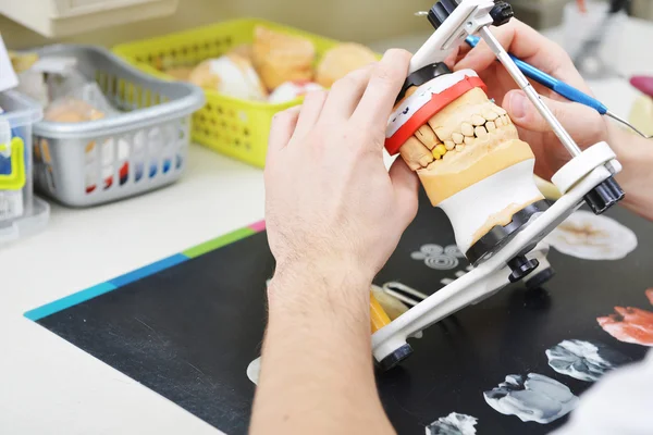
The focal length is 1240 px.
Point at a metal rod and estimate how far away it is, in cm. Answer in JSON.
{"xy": [530, 91], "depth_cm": 66.0}
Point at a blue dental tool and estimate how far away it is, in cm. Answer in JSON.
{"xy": [561, 88], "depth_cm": 71.4}
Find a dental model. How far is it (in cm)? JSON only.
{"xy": [465, 154], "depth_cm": 66.0}
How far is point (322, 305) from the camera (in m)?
0.633
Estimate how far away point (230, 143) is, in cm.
94.7
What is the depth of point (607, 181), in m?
0.633
